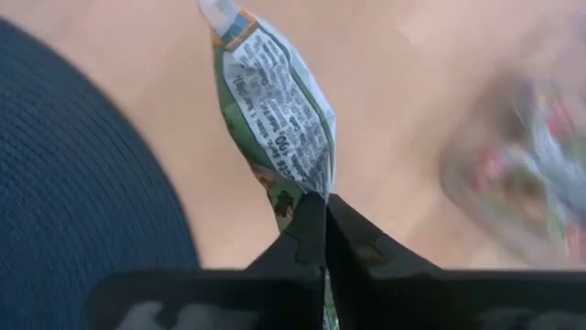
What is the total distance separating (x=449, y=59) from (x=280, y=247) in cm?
17.1

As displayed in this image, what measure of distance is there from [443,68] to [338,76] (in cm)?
6.6

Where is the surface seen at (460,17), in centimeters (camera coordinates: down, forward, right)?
(-8.8, 17.7, 10.1)

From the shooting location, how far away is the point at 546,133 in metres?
0.195

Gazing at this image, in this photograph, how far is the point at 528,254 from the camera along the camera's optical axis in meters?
0.206

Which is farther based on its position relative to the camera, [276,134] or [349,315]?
[276,134]

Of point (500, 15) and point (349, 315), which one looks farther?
point (500, 15)

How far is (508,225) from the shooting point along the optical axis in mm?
201

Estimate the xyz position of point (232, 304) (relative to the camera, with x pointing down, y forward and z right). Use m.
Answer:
(0.017, 0.036, -0.007)

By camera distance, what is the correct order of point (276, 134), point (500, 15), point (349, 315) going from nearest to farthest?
1. point (349, 315)
2. point (276, 134)
3. point (500, 15)

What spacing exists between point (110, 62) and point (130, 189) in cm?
6.8

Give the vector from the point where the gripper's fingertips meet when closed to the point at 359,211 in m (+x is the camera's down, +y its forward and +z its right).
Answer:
(0.011, 0.077, 0.032)

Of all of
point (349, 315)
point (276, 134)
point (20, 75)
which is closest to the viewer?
point (349, 315)

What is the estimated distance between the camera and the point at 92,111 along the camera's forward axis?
0.511 ft

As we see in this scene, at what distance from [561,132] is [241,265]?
0.743ft

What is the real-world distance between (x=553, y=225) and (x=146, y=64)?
281mm

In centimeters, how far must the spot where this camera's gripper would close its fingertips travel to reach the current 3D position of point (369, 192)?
8.5

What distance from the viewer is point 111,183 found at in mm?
162

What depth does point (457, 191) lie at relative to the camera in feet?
0.632

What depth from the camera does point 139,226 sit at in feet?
0.548

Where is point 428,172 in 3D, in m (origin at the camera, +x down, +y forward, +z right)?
(0.005, 0.188, 0.087)

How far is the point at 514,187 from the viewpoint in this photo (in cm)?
19.7

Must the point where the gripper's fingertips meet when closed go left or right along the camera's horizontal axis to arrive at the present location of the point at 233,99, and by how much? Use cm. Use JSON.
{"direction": "left", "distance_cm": 3.0}

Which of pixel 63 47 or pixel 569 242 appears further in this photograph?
pixel 569 242

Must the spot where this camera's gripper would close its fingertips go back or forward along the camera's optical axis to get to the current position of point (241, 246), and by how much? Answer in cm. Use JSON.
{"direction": "forward", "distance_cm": 7.0}

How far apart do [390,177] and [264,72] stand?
11.9 centimetres

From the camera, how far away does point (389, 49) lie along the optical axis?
0.573ft
